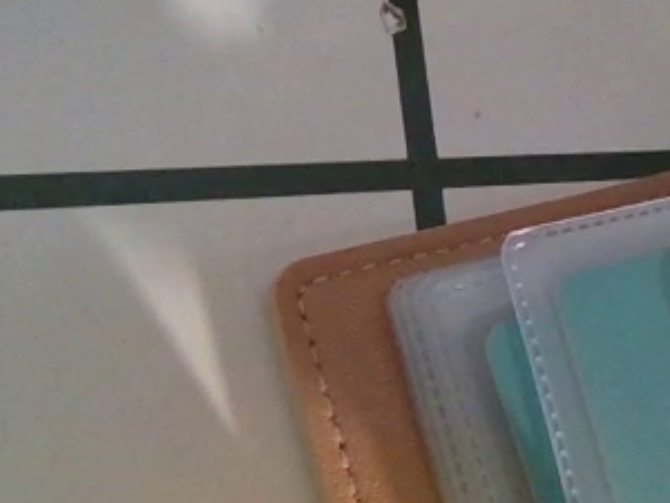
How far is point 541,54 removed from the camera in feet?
0.39

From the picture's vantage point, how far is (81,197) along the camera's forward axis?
103 mm

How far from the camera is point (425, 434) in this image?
0.10m

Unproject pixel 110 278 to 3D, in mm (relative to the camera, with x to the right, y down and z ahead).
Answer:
(-24, 3, 102)

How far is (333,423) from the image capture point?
10.2 cm

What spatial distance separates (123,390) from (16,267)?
0.02 meters

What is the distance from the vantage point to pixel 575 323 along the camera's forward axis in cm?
10.0

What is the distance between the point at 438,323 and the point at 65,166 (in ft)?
0.15

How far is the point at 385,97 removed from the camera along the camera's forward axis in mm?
112

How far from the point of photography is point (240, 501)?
100mm

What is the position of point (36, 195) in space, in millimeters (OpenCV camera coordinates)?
(-32, -6, 103)

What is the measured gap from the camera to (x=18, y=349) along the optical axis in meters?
0.10

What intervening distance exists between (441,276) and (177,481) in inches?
1.48

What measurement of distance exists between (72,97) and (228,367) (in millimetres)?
35

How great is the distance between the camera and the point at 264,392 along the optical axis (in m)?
0.10

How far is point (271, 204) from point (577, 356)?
0.04 m

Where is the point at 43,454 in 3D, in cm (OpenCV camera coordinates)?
(-3.0, 2.1, 9.7)

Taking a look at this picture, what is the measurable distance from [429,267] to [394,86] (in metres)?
0.02
